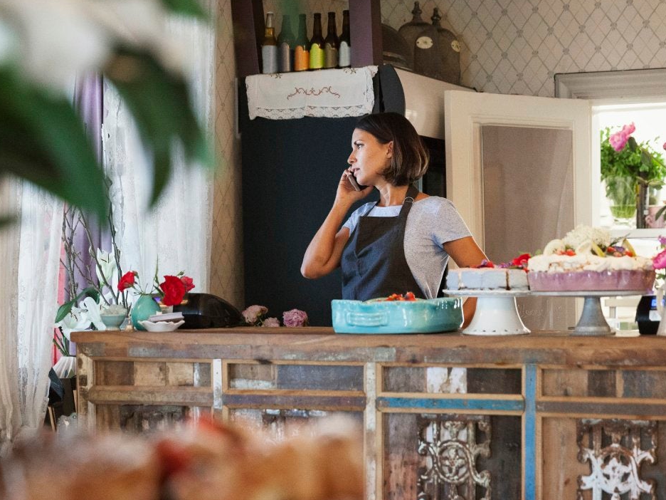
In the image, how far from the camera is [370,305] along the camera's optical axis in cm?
261

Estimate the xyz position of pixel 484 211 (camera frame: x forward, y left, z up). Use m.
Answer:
(4.64, -0.74, 0.19)

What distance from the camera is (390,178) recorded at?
2992 mm

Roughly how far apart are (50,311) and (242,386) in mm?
834

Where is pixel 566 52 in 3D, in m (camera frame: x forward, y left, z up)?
(4.96, -1.22, 1.03)

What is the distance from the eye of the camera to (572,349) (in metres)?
2.44

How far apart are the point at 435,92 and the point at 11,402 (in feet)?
8.10

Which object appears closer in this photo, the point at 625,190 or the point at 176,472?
the point at 176,472

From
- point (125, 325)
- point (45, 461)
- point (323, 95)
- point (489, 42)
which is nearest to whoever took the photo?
point (45, 461)

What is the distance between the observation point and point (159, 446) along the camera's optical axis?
1.12ft

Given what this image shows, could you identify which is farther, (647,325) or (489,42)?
(489,42)

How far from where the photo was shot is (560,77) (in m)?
4.95

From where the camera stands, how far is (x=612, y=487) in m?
2.44

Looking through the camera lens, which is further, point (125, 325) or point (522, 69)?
point (522, 69)

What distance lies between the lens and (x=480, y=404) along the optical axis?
8.29 feet

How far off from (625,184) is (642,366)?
10.6ft

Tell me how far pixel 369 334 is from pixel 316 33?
85.9 inches

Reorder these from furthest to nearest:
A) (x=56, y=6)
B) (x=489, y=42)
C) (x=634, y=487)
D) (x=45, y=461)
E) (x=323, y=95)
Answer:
(x=489, y=42) > (x=323, y=95) > (x=634, y=487) > (x=45, y=461) > (x=56, y=6)

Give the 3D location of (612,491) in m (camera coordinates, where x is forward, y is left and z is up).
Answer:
(2.44, -0.72, -0.62)

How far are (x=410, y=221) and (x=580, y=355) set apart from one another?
74cm

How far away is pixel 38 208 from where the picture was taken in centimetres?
274

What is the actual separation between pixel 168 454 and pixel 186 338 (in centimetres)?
251

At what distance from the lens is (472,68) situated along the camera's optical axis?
512cm
